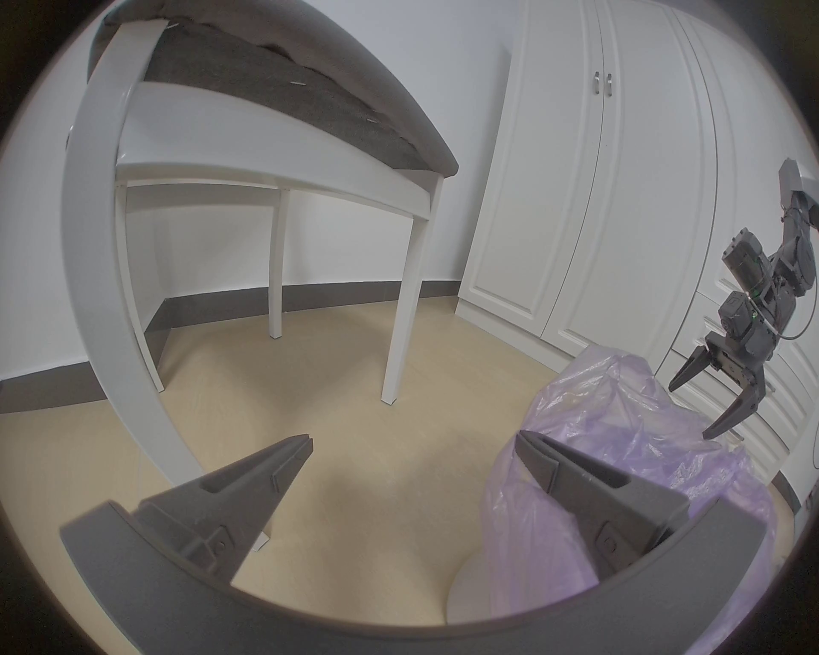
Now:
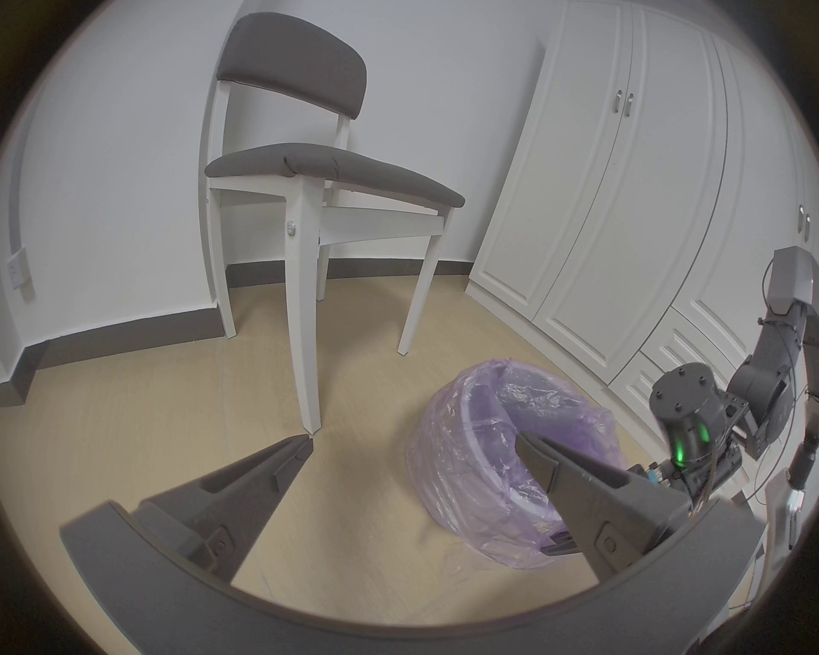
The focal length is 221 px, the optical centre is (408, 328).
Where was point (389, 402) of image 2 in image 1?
[375, 484]
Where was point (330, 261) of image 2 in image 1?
[285, 289]
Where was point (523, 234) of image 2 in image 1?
[516, 238]
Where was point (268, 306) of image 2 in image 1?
[209, 350]
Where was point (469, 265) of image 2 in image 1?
[456, 283]
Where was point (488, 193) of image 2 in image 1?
[467, 202]
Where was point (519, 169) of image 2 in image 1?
[501, 168]
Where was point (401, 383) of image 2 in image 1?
[390, 449]
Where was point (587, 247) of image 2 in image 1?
[593, 240]
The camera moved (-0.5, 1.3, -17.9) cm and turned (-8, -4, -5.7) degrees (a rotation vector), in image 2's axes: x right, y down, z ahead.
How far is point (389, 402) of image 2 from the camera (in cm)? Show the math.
Same point in image 1: (375, 484)
Lens distortion: too large to triangulate
Depth by eye ≈ 49.4 cm
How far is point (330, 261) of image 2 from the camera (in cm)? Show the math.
Same point in image 1: (285, 289)
Lens distortion: too large to triangulate
Depth by eye ≈ 85.8 cm
